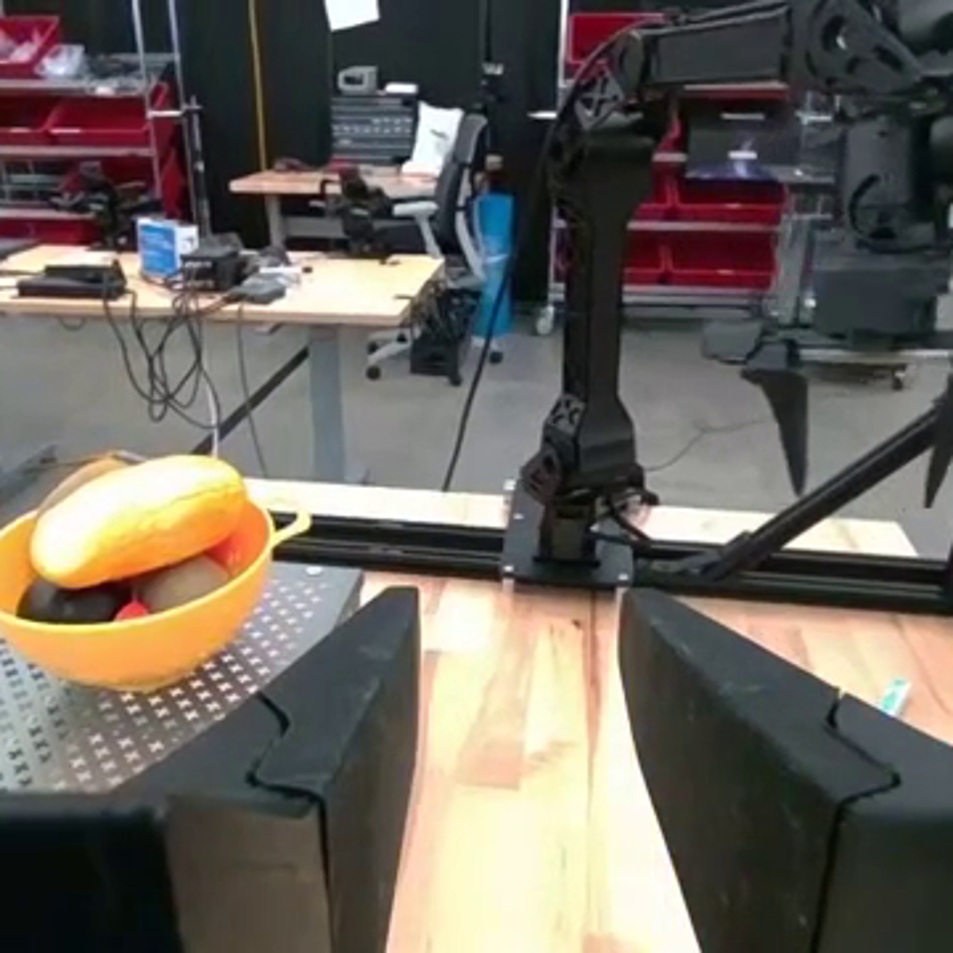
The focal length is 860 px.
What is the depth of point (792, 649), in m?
0.739
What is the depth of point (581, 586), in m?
0.817
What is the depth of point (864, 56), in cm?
43.7
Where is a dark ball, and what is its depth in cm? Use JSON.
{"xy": [64, 607], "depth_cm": 42.2}
